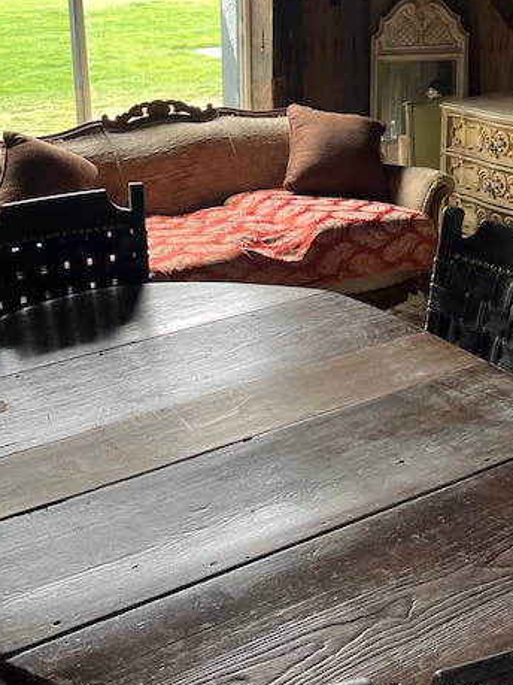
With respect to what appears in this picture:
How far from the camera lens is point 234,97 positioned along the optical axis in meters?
4.69

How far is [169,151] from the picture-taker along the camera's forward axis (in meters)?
3.82

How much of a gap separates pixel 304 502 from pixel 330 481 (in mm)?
72

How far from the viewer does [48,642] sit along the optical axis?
117 centimetres

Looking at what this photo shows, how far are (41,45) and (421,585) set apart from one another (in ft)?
11.2

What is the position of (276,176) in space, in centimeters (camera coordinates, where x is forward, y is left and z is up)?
(407, -9, 74)

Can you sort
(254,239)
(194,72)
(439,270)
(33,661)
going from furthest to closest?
(194,72) → (254,239) → (439,270) → (33,661)

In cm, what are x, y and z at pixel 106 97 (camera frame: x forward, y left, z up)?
(424, 71, 115)

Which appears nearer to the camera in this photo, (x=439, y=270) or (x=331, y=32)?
(x=439, y=270)

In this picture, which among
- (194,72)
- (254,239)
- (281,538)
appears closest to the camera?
(281,538)

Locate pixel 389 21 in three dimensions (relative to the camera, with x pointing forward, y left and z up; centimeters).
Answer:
(465, -69, 166)

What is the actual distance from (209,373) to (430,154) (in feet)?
10.3

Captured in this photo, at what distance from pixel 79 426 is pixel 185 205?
7.65ft

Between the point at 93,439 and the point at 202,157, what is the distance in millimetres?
2471

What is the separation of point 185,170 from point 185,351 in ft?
6.63

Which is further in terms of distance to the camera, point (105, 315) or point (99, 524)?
point (105, 315)

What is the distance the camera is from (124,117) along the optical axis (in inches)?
150

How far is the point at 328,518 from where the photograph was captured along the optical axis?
140cm

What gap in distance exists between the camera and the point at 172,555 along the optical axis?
1.32 metres

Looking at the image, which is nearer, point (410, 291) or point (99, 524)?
point (99, 524)

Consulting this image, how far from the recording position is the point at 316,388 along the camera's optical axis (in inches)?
70.5

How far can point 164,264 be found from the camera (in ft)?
10.5

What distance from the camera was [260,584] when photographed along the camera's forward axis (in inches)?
49.8
